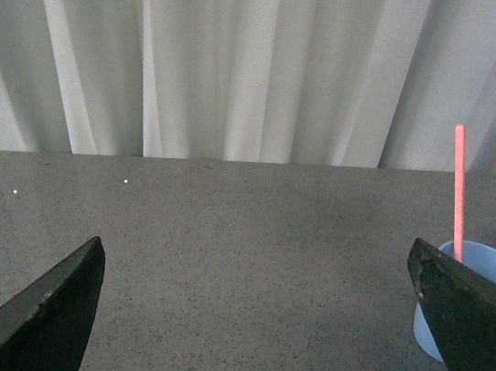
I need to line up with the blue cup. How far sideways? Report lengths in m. 0.245 m to the right.
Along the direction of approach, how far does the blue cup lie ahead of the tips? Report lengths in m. 0.179 m.
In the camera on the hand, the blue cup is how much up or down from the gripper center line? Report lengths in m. 0.173 m down.
